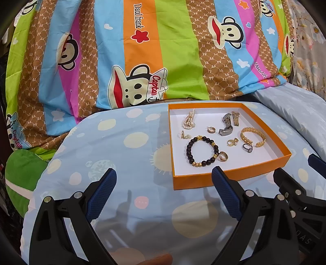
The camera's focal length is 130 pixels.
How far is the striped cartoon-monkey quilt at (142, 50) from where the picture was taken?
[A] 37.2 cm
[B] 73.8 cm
A

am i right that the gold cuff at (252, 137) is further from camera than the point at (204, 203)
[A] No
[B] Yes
B

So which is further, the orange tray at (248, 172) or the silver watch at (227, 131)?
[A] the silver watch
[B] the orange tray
A

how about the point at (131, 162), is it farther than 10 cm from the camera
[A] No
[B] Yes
B

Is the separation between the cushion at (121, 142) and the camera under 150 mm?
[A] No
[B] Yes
A

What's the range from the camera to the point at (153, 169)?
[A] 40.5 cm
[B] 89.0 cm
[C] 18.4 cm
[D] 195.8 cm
C

